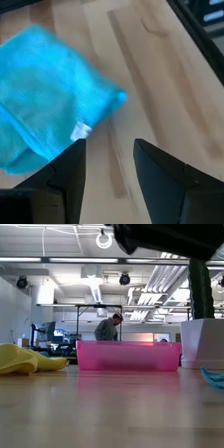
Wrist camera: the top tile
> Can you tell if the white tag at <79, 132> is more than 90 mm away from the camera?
yep
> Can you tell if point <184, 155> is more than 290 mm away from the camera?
nope
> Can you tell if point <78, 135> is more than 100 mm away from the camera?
yep
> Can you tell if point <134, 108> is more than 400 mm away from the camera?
nope
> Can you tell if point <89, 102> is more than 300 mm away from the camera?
nope
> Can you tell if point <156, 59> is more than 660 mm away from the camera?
nope
